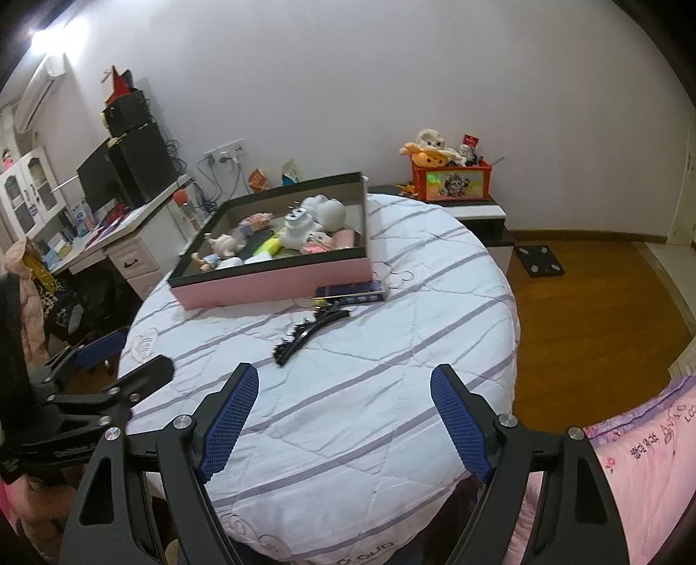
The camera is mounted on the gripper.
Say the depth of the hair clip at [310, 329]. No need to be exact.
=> About 28 cm.
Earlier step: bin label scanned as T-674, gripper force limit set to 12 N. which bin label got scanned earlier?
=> The scanned bin label was T-674.
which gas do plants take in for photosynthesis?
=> carbon dioxide
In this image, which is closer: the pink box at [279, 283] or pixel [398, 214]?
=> The pink box at [279, 283] is in front.
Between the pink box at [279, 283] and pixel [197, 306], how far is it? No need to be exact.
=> About 14 cm.
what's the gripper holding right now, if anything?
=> nothing, jaws are open
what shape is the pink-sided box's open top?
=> roughly rectangular
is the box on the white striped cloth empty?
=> No, it has several toys and other small items in it.
